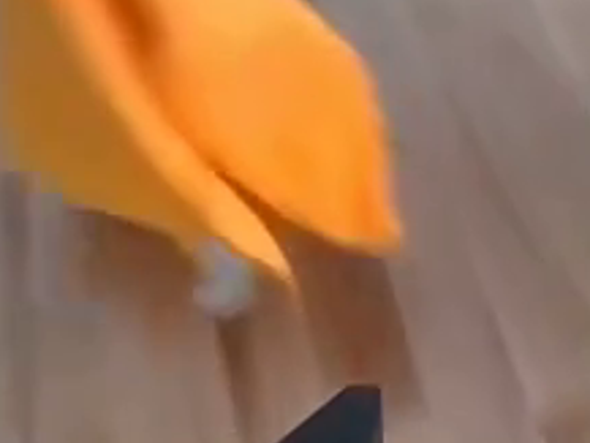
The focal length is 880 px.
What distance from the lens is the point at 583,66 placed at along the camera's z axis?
493 mm

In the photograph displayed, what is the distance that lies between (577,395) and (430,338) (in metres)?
0.07

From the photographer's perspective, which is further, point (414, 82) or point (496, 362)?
point (414, 82)

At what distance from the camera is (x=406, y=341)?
1.365 feet

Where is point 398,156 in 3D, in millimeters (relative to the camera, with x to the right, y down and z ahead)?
(58, -35, 480)

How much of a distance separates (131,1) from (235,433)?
0.637 feet

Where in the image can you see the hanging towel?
[153,52]

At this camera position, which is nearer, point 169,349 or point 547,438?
point 547,438

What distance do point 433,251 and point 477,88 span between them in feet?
0.37

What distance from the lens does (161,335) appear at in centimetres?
44.4

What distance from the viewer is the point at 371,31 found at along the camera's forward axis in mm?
537

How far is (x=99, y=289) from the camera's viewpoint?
46.6 centimetres

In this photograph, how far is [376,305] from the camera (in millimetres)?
430

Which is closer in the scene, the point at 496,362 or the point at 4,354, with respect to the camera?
the point at 496,362

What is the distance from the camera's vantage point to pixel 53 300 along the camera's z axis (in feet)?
1.53

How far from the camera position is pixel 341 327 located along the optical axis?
0.43 m

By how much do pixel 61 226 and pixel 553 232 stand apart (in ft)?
0.85

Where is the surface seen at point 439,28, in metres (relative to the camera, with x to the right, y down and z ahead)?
(0.088, -0.115, 0.529)
